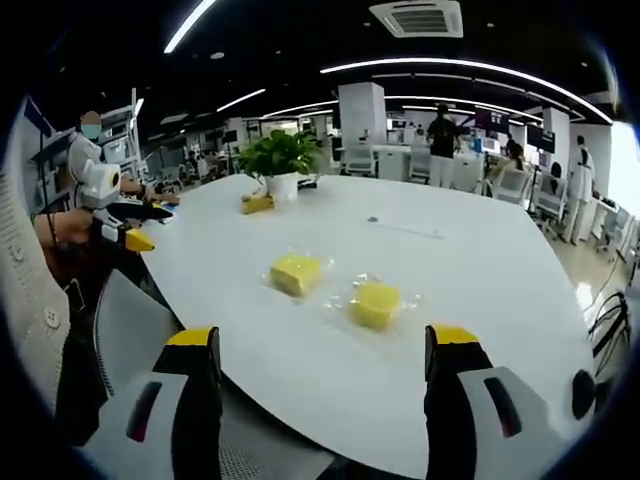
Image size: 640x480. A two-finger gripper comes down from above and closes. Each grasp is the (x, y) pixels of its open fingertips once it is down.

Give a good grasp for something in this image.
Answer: [[351, 305], [402, 310]]

